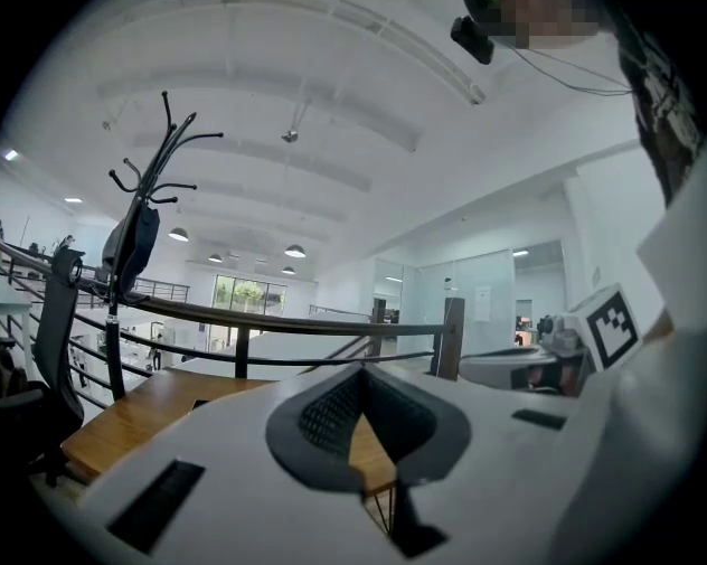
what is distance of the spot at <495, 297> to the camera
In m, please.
Its depth is about 2.559 metres.
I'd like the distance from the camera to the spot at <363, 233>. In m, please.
The spot at <363, 233> sits about 3.488 metres away.
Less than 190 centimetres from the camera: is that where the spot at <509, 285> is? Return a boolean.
False
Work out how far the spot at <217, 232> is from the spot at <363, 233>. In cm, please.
My estimate is 502.8 centimetres.
